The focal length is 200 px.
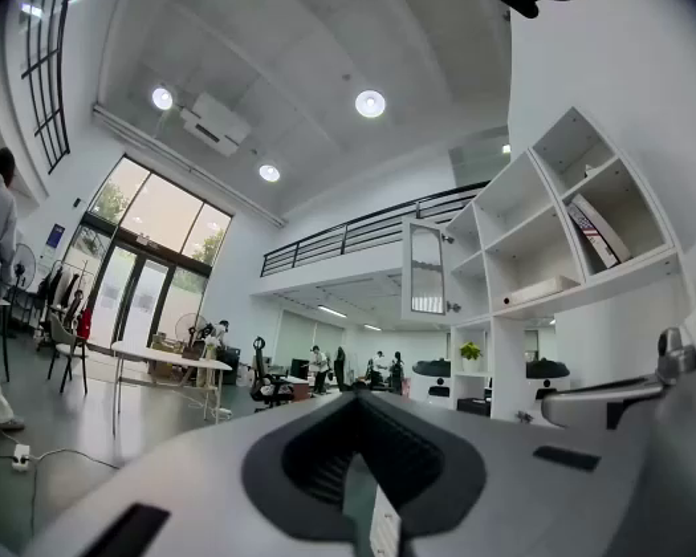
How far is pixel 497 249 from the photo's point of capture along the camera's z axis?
0.823m

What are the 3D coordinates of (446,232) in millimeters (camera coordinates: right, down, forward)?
(634, -306, 1214)

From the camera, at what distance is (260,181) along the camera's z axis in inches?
203.23

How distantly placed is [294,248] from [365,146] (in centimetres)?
294.7

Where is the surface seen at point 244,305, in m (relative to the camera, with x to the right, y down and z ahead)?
(-2.779, 0.697, 5.010)

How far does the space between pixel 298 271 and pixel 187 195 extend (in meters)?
3.670

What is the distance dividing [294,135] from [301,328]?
5268mm

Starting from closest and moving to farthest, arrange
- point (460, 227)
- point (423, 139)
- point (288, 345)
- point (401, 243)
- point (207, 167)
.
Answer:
point (460, 227) → point (401, 243) → point (423, 139) → point (207, 167) → point (288, 345)

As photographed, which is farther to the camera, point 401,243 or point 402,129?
point 402,129

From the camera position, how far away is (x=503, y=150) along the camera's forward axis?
3039mm

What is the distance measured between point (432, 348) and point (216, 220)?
728.1cm

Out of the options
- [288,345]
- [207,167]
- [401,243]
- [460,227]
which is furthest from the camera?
[288,345]

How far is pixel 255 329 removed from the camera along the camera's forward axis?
16.754 ft

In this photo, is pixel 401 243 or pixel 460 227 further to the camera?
pixel 401 243

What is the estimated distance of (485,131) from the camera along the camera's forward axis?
285.5 centimetres

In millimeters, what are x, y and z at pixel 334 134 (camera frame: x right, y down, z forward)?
(-304, -3178, 3948)

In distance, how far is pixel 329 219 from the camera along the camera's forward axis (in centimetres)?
463.4

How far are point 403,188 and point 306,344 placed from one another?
17.005ft

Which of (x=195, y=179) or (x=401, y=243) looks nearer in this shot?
(x=401, y=243)

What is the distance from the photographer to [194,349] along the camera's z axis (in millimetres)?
1827

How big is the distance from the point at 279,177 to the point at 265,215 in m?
1.374

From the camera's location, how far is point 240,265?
5.121 metres

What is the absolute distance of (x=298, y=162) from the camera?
15.081 feet
